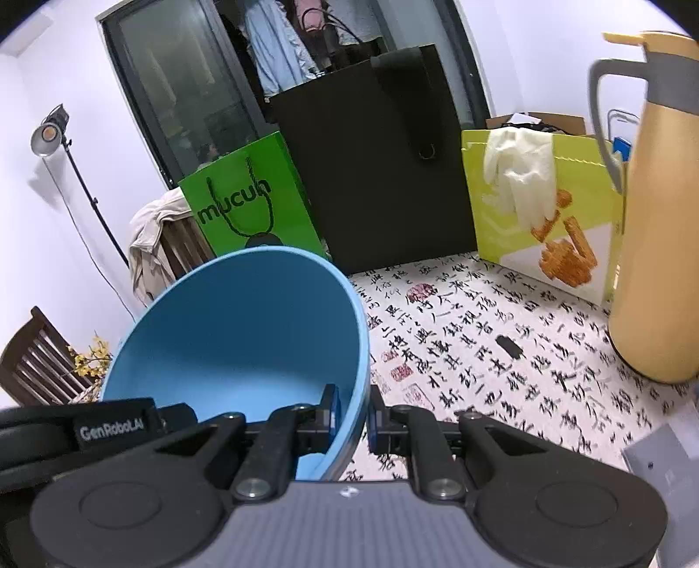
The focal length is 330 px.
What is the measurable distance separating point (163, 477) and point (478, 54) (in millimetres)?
2902

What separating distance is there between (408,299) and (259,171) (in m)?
0.300

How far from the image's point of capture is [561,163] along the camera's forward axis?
10.64 inches

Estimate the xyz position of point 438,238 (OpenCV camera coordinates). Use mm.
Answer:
(143, -125, 503)

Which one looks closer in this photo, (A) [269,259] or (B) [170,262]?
(A) [269,259]

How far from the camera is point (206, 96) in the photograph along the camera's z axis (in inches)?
59.17

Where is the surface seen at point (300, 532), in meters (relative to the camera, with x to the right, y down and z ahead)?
(-0.008, 0.035, 0.044)

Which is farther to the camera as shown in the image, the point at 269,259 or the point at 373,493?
the point at 269,259

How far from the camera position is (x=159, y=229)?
41.63 inches

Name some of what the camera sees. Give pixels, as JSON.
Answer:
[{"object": "yellow jug", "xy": [655, 227]}]

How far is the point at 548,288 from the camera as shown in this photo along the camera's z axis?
1.258 feet

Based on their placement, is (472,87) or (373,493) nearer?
(373,493)

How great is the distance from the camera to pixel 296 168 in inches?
18.32

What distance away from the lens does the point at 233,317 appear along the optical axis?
183mm

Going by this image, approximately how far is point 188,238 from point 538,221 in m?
1.207

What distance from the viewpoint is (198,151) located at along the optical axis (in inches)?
65.57

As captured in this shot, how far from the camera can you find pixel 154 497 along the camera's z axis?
4.6 centimetres

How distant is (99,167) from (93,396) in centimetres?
143.7
